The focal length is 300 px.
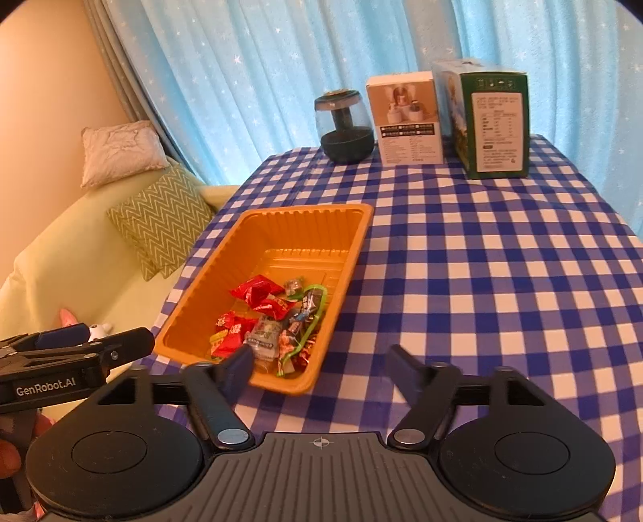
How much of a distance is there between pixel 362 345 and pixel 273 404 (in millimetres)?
118

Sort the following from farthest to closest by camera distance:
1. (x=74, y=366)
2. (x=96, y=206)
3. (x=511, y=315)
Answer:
(x=96, y=206) → (x=511, y=315) → (x=74, y=366)

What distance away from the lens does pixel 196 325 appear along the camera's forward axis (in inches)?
14.51

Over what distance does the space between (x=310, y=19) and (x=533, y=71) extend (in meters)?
0.636

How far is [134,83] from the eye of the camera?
102.8 cm

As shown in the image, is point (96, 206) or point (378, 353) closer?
point (378, 353)

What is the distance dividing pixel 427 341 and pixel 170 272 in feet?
3.784

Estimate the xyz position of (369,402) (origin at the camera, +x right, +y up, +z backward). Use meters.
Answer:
(0.048, -0.123, -0.276)

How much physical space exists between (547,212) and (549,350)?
0.251m

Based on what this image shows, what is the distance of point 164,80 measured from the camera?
1.034m

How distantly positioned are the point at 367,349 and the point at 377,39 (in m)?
0.847

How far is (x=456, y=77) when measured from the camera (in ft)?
1.249

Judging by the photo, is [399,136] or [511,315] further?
[399,136]

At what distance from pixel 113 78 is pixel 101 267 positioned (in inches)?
41.10

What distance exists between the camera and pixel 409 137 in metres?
0.543

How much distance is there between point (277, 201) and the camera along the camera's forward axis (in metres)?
0.610

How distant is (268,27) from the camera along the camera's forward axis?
708 millimetres

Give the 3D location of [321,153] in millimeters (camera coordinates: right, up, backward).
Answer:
(3, 326, -747)

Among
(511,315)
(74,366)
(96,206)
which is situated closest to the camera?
(74,366)

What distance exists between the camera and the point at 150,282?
1162 millimetres

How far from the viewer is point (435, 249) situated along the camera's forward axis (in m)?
0.395

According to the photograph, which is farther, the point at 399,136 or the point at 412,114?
the point at 399,136

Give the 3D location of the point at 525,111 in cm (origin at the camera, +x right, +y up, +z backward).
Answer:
(35.0, 28.3, -36.5)
